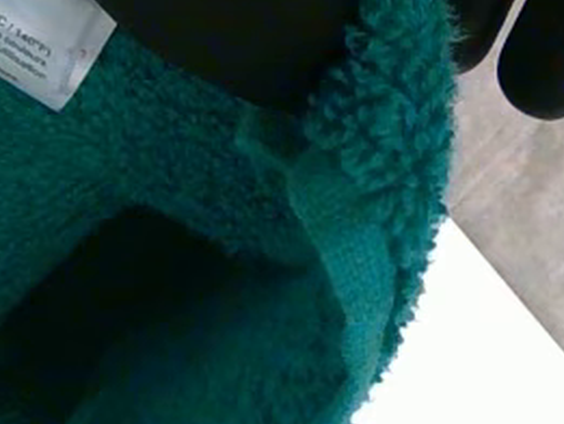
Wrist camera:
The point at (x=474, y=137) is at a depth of 0.748 m.
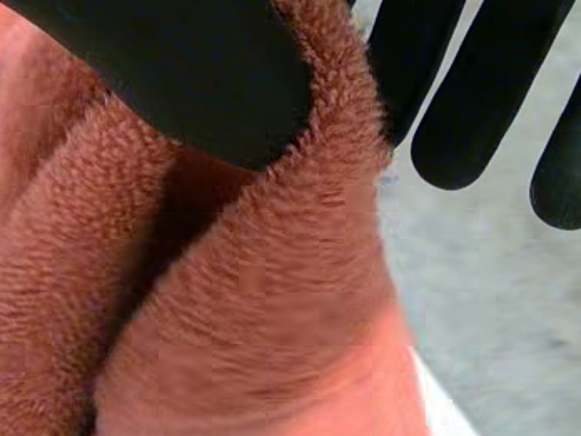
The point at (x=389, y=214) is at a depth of 0.575 m.
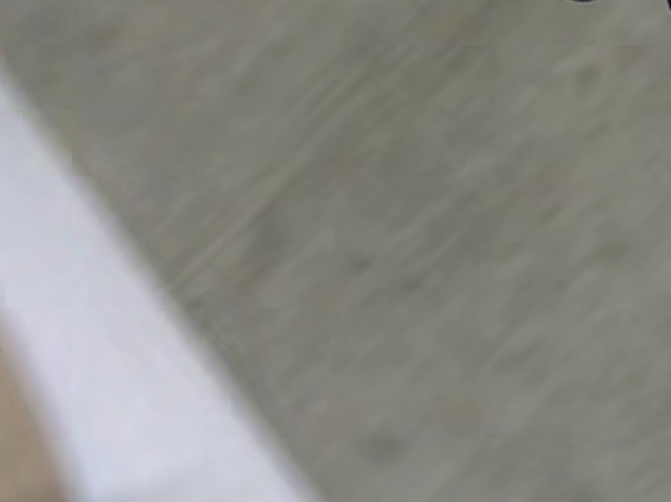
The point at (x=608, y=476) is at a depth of 0.531 m.
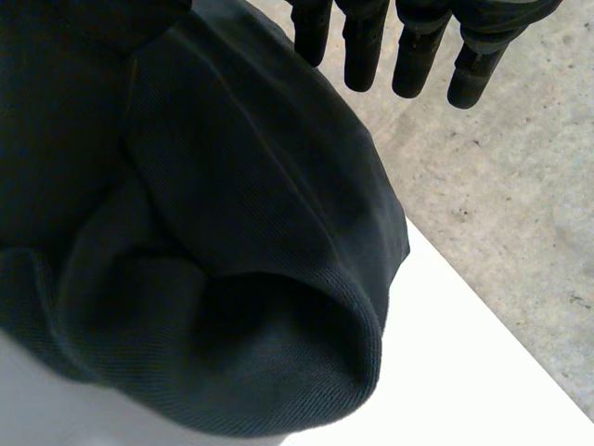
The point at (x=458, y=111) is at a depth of 0.613 m.
